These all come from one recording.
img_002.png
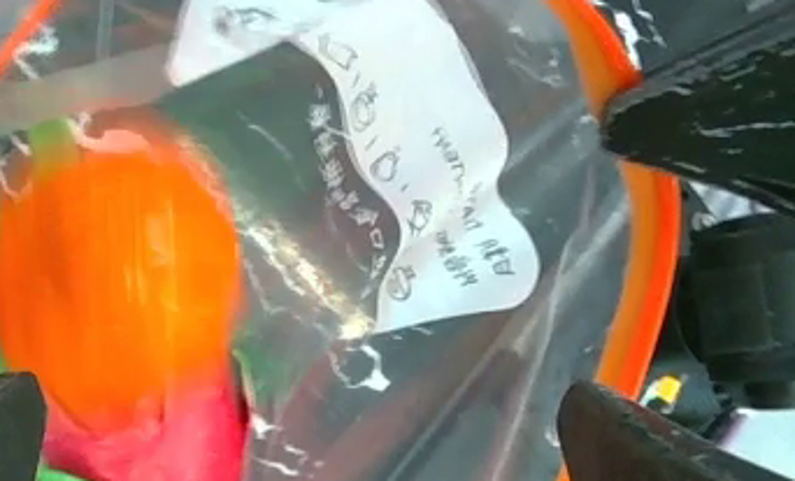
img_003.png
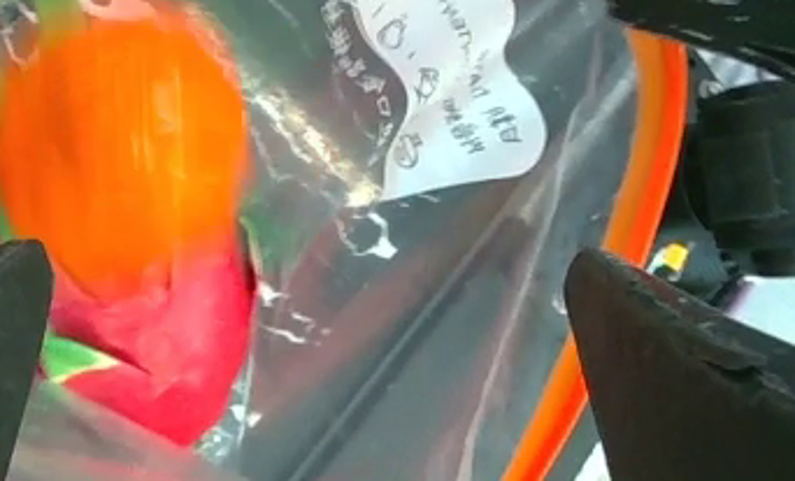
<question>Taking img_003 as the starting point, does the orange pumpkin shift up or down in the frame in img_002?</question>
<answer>Down</answer>
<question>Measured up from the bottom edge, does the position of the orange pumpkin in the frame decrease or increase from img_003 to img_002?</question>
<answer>Decrease</answer>
